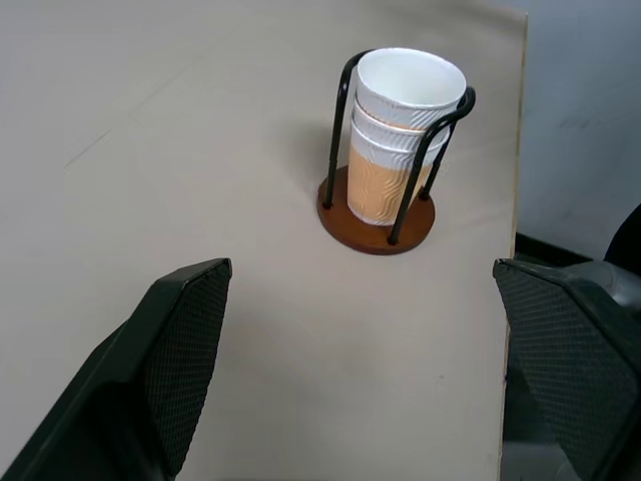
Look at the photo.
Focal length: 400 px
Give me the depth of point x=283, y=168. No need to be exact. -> I'd say 38 centimetres.
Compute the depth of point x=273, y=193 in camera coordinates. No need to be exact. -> Around 36 centimetres.
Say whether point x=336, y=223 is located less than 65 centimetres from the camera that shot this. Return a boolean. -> true
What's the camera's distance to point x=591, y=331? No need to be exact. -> I'd say 7 centimetres.
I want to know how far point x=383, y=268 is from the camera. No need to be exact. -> Approximately 32 centimetres.
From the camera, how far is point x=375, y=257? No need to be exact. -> Roughly 32 centimetres from the viewpoint.
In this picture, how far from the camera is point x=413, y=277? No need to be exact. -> The depth is 32 centimetres.
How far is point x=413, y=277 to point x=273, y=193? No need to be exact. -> The distance is about 14 centimetres.
